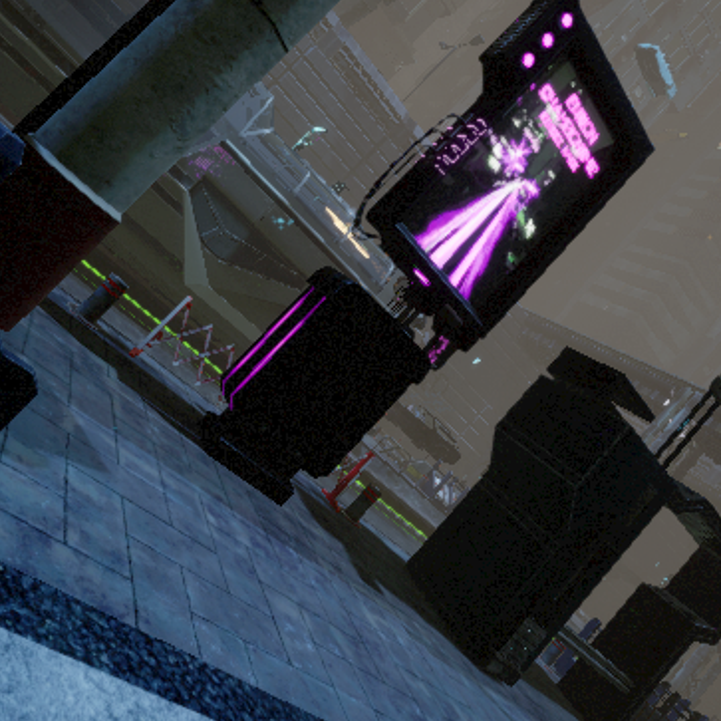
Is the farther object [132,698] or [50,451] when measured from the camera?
[50,451]

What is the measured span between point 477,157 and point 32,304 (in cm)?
452

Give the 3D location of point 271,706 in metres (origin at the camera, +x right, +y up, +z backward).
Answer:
(-0.47, -1.82, -3.60)

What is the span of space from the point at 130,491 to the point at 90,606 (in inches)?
54.2

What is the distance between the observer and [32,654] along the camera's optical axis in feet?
8.42

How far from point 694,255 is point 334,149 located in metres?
50.7

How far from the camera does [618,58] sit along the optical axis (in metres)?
55.3

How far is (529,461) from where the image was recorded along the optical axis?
860 centimetres

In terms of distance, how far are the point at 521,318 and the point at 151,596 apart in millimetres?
39680

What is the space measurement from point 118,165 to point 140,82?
23.1 inches

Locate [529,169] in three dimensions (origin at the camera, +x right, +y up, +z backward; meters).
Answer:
(1.92, 2.18, -6.97)

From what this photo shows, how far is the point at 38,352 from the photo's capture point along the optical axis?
5152mm

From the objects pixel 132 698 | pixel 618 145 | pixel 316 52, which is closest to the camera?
pixel 132 698

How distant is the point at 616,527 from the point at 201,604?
19.5 ft

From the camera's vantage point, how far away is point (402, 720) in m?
4.85

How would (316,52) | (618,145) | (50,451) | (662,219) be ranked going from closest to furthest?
(50,451) < (618,145) < (316,52) < (662,219)

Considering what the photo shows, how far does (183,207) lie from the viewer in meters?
14.1

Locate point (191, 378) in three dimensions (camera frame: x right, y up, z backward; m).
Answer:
(-3.83, -0.33, -14.78)

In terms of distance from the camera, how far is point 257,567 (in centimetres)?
507

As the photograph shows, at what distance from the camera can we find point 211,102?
4505 millimetres

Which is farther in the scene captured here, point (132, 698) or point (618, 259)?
point (618, 259)

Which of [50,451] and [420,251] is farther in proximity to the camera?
[420,251]

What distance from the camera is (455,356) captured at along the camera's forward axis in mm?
40502
